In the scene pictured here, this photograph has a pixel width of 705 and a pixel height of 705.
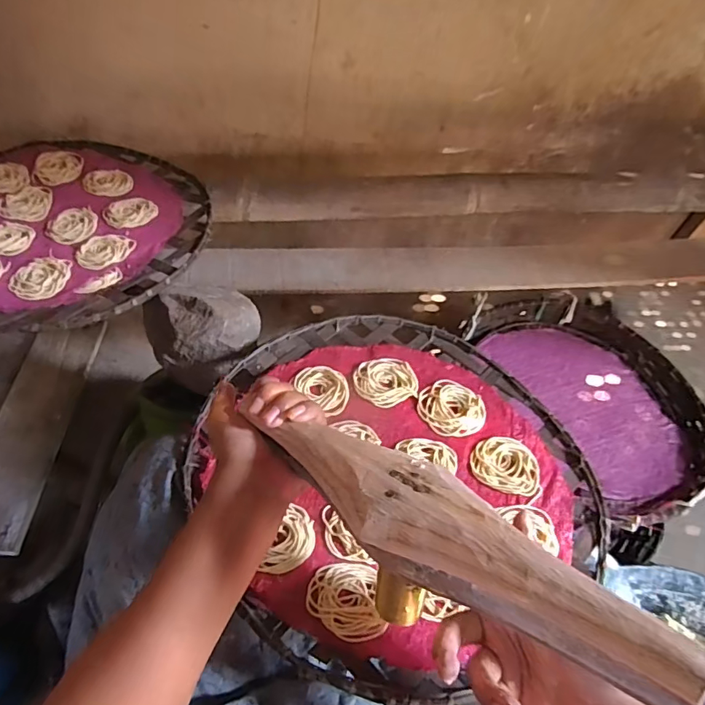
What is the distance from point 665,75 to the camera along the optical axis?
1.108 meters

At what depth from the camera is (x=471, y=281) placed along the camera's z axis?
2.613 ft

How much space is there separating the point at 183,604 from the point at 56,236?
1.751 feet

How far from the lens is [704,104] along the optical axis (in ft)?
3.806

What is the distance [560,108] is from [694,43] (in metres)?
0.226

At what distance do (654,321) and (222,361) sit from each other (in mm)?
1182

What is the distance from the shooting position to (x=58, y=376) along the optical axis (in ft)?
3.038

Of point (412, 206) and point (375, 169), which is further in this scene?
point (375, 169)

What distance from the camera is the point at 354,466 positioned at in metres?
0.289

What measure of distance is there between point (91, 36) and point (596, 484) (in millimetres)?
1052

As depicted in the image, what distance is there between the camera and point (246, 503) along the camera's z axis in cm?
31.4

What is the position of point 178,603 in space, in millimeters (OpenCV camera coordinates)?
(-115, 166, 287)

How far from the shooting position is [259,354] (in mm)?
553

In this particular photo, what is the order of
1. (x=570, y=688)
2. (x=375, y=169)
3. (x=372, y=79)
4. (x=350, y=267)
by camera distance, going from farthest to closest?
1. (x=375, y=169)
2. (x=372, y=79)
3. (x=350, y=267)
4. (x=570, y=688)

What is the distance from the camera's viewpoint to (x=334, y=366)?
55.9cm

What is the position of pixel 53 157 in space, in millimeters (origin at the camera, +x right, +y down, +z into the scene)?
(-457, -290, 722)

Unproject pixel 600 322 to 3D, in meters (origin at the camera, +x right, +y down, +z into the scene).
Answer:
(0.482, -0.046, 1.075)

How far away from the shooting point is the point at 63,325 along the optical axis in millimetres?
500

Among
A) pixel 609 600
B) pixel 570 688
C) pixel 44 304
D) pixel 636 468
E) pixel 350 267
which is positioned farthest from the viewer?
pixel 636 468

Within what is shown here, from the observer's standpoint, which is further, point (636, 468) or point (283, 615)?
point (636, 468)

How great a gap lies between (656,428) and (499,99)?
0.687m

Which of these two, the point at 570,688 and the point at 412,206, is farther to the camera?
the point at 412,206

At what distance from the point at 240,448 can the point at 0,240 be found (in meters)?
0.496
